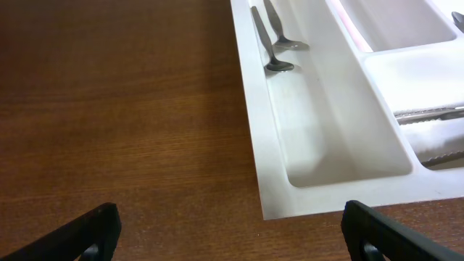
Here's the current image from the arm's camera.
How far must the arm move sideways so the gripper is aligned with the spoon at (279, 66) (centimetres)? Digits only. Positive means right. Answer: +4.9
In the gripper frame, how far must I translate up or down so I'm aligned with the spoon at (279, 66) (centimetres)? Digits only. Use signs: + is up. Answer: +2.4
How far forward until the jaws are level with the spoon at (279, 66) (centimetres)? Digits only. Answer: 18.3
